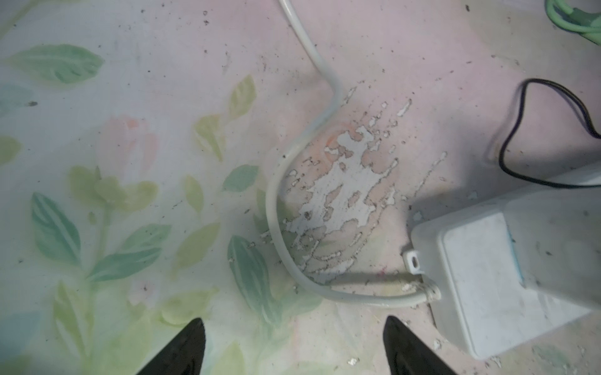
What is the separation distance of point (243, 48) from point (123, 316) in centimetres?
18.8

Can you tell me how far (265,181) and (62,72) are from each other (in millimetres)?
150

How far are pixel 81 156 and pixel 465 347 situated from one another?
0.900 ft

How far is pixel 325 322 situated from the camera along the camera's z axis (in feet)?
0.484

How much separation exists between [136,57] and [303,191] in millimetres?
143

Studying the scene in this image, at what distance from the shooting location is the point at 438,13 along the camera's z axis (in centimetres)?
16.7

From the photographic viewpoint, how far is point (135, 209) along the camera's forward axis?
0.458 feet

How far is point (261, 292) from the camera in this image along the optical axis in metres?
0.144

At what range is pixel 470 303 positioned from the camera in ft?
0.430

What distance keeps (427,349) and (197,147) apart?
6.22 inches

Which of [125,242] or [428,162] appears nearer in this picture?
[125,242]

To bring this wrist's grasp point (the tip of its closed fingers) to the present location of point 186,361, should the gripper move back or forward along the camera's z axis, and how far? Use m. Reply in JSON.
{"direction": "back", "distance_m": 0.019}

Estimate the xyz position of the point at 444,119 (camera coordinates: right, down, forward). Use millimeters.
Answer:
(118, -62, 163)

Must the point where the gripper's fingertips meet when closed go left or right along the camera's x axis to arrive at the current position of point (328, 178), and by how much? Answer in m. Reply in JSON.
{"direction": "right", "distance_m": 0.027}

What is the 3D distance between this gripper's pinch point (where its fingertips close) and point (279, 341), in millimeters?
62

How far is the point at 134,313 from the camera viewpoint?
0.137 meters

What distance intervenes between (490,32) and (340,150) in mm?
157

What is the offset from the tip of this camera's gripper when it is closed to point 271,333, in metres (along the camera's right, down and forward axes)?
(-0.013, 0.031, 0.050)

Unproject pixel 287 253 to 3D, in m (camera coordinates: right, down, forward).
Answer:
(-0.003, 0.032, 0.146)

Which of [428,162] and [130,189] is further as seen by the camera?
[428,162]

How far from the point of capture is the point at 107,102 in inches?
5.56

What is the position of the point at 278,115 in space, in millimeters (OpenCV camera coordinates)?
(-10, -60, 151)

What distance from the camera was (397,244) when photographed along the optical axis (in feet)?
0.510

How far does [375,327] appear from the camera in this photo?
151 mm
